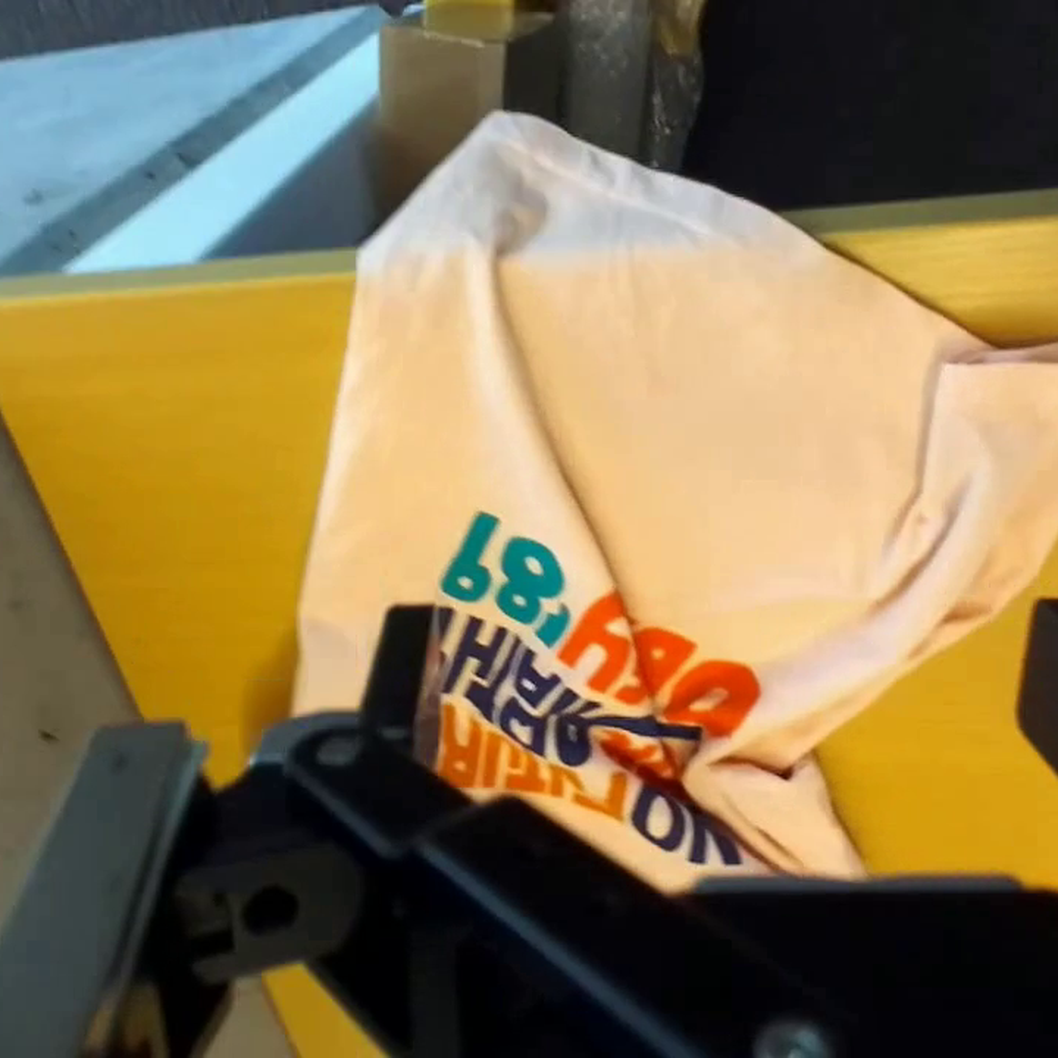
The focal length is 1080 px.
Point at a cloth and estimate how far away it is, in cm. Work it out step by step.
Position in the image: (716, 479)
Edge pixels: (338, 402), (954, 640)
Size in the image = sqrt((954 - 338)^2 + (640 - 402)^2) = 660 px
Real size: about 29.0 cm
Distance from the camera = focal length * real size / size in the image = 1080 * 29.0 / 660 = 47.5 cm
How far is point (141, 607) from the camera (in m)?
0.570
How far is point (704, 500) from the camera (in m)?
0.466
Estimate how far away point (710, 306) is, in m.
0.417
